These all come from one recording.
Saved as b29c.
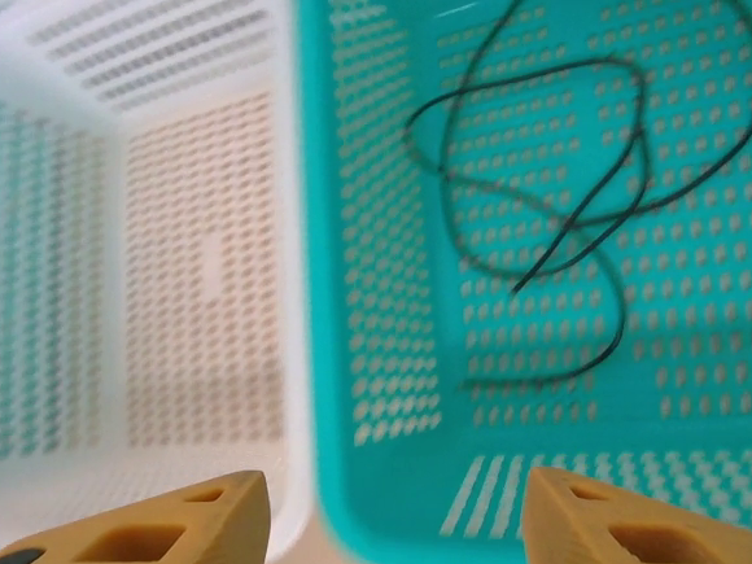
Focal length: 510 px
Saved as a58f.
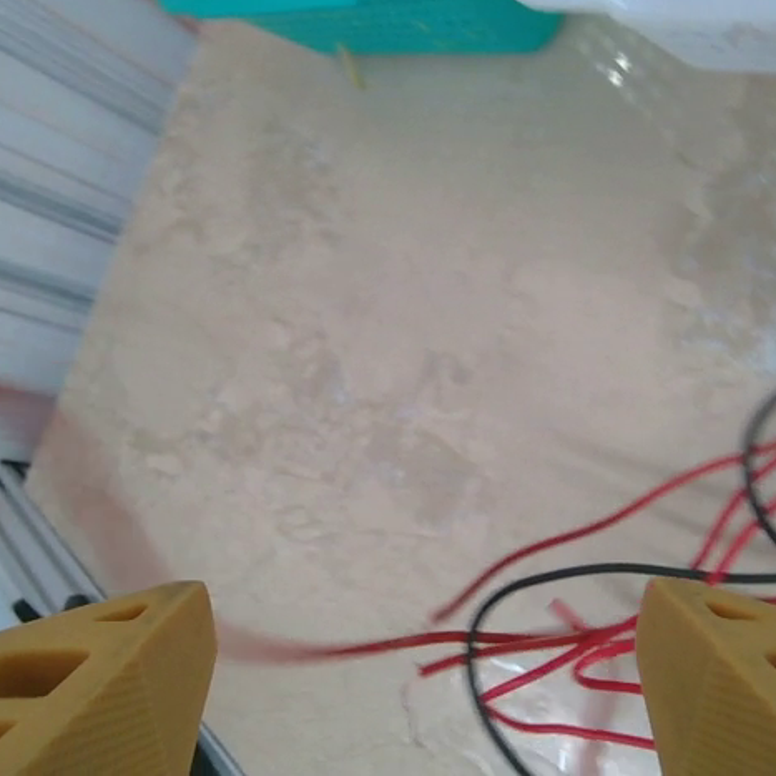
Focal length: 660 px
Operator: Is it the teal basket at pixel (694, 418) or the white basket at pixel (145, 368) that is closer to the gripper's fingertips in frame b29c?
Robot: teal basket
